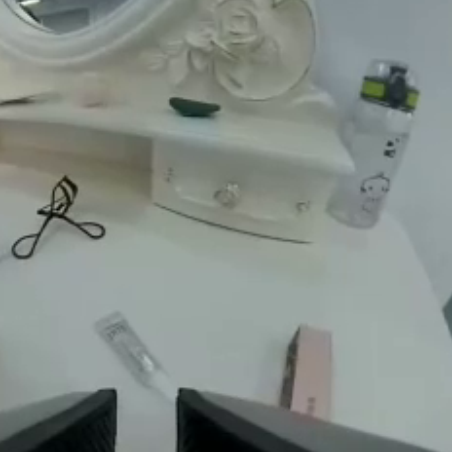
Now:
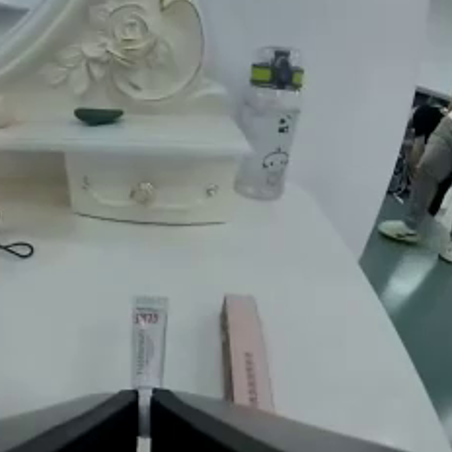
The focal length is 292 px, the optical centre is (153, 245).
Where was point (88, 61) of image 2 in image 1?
[190, 50]
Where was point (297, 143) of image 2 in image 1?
[401, 170]
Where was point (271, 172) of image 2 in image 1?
[369, 198]
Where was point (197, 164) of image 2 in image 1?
[293, 174]
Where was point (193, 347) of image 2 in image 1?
[253, 373]
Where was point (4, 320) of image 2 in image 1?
[63, 298]
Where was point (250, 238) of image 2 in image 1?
[334, 265]
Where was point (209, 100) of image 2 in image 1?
[312, 108]
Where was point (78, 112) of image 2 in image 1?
[174, 101]
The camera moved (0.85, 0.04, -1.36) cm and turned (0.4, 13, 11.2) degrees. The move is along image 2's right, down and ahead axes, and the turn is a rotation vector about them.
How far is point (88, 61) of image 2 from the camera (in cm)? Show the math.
Match in image 1: (190, 50)
Lens distortion: too large to triangulate
Depth by eye ≈ 32.5 cm
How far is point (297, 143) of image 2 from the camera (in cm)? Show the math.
Match in image 1: (401, 170)
Lens distortion: too large to triangulate
Depth by eye ≈ 36.9 cm
